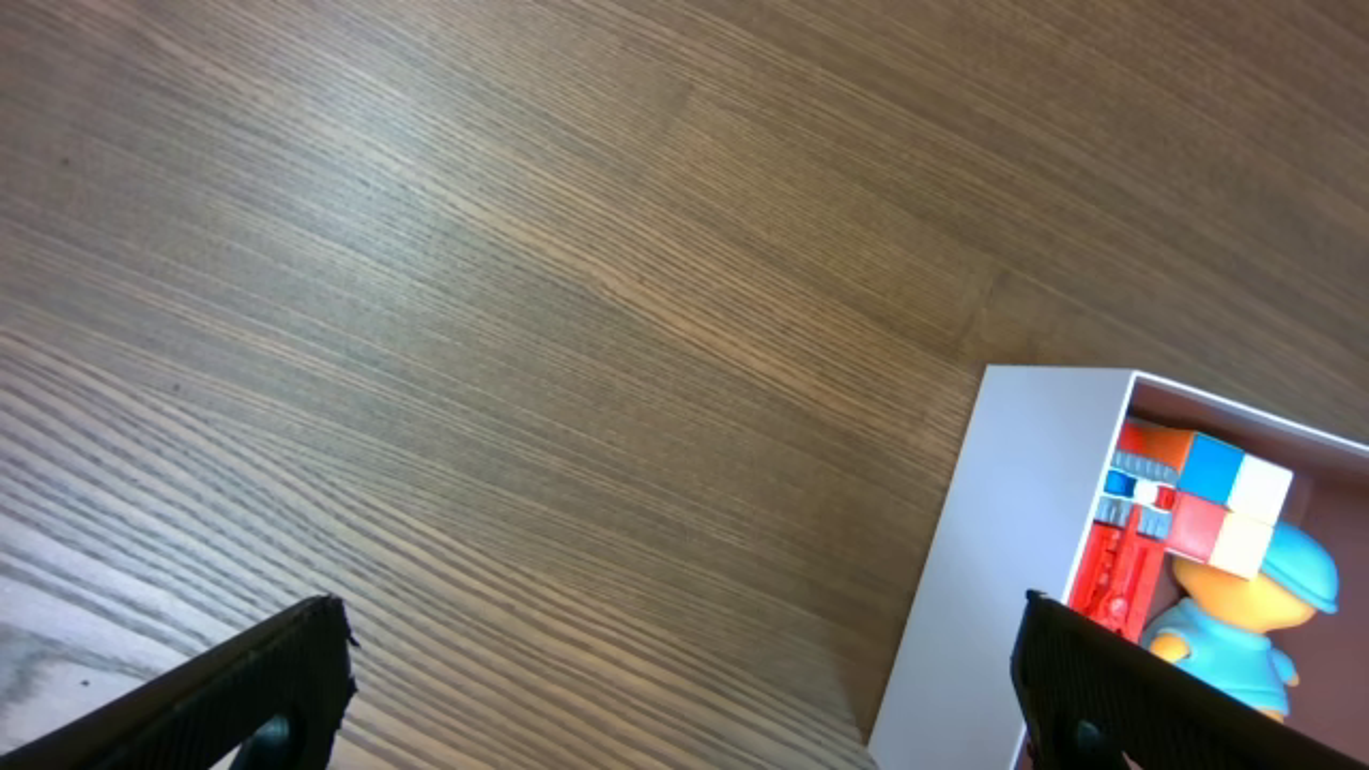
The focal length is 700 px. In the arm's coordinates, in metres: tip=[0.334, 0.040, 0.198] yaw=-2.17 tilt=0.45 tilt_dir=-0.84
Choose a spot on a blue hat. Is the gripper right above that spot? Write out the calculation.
Blue hat: pixel (1299, 567)
Going straight down, the gripper lands at: (627, 452)
Gap right in the image ~ 0.285 m
Gap up in the image ~ -0.045 m
Image right, in the arm's axes = (cos(yaw), sin(yaw)) = (cos(-2.17), sin(-2.17)) = (-0.564, -0.826)
Image up, in the arm's axes = (-sin(yaw), cos(yaw)) = (0.826, -0.564)
Move = gap right * image right + gap up * image up = 0.285 * (-0.564, -0.826) + (-0.045) * (0.826, -0.564) = (-0.198, -0.210) m
Goal = tip + move = (0.334, 0.040) + (-0.198, -0.210) = (0.136, -0.170) m
Distance to move = sqrt((-0.198)**2 + (-0.210)**2) = 0.289 m
Lined up (within 0.02 m)? 0.289 >= 0.02, so no
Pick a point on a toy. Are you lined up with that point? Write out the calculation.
Toy: pixel (1205, 634)
Going straight down, the gripper lands at: (627, 452)
Gap right in the image ~ 0.260 m
Gap up in the image ~ -0.081 m
Image right, in the arm's axes = (cos(yaw), sin(yaw)) = (cos(-2.17), sin(-2.17)) = (-0.564, -0.826)
Image up, in the arm's axes = (-sin(yaw), cos(yaw)) = (0.826, -0.564)
Move = gap right * image right + gap up * image up = 0.260 * (-0.564, -0.826) + (-0.081) * (0.826, -0.564) = (-0.214, -0.169) m
Goal = tip + move = (0.334, 0.040) + (-0.214, -0.169) = (0.120, -0.129) m
Distance to move = sqrt((-0.214)**2 + (-0.169)**2) = 0.273 m
Lined up (within 0.02 m)? 0.273 >= 0.02, so no
